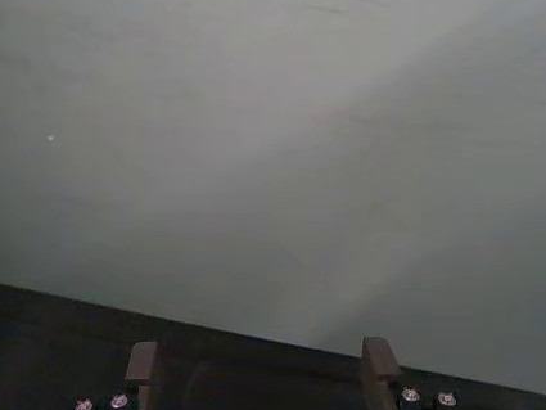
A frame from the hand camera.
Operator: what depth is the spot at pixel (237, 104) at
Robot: The spot at pixel (237, 104) appears at a camera distance of 65.5 cm.
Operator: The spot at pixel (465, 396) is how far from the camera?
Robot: The distance between the lens and the spot at pixel (465, 396) is 42.3 cm.
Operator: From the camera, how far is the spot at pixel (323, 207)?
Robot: The estimated depth of the spot at pixel (323, 207) from the camera is 70.4 cm.
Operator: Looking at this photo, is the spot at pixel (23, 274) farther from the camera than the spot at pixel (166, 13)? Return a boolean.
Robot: true
